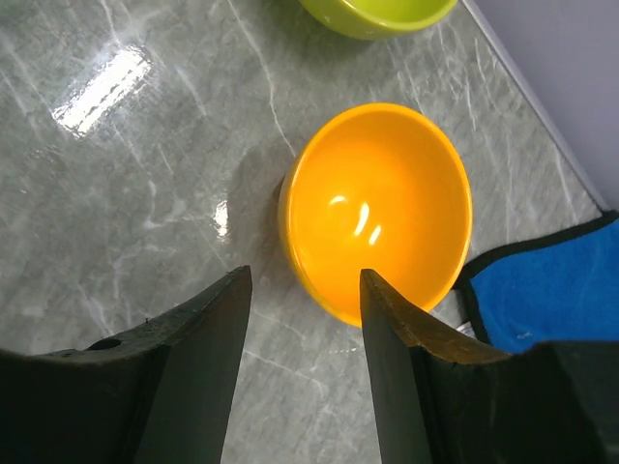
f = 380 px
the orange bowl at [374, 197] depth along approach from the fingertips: 0.079 m.
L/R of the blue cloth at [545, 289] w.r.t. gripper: Right.
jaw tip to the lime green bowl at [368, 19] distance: 0.125 m.
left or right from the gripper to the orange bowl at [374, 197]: Right.
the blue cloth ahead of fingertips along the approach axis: 0.091 m.
